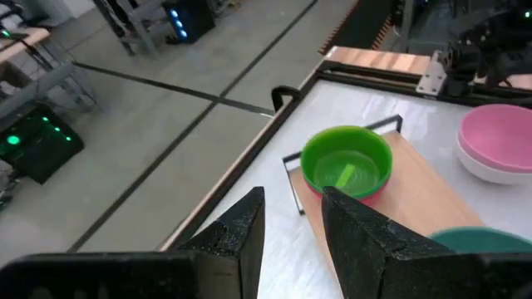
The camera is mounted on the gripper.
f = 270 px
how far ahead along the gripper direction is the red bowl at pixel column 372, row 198 I'd say 21 centimetres.
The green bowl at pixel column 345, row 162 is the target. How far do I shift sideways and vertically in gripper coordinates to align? Shift 10 centimetres to the right and 10 centimetres down.
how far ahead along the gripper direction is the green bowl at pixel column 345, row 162 Estimated 28 centimetres.
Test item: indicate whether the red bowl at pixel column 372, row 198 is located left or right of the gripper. Confirmed: right.
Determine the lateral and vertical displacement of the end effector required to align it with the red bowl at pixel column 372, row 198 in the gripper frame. To center the red bowl at pixel column 372, row 198 on the tool axis, the gripper moves 12 centimetres to the right and 12 centimetres down.
